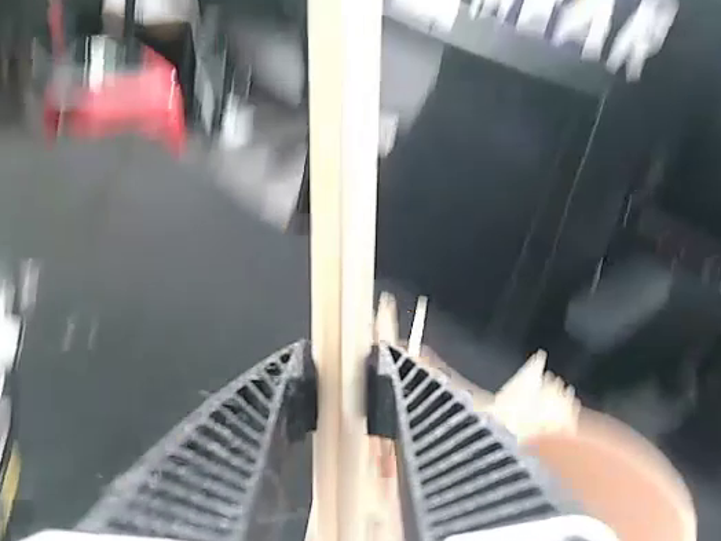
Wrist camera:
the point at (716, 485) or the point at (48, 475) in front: the point at (48, 475)
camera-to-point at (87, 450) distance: 40.5cm
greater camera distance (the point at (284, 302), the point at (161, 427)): the point at (284, 302)
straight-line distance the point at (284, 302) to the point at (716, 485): 37.3cm
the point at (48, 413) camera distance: 42.2cm
